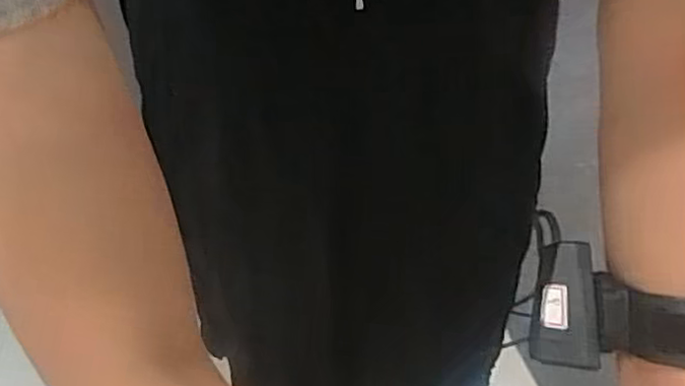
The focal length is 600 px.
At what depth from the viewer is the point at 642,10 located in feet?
1.107

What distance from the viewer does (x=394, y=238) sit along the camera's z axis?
2.055ft

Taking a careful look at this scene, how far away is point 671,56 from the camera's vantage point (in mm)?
339

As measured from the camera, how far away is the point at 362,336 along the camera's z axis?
0.649 metres

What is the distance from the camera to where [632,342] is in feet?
1.223

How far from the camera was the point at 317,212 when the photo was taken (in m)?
0.609

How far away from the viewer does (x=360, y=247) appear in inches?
24.67

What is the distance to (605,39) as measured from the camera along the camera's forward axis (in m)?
0.374

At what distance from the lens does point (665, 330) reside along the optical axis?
36.0 centimetres
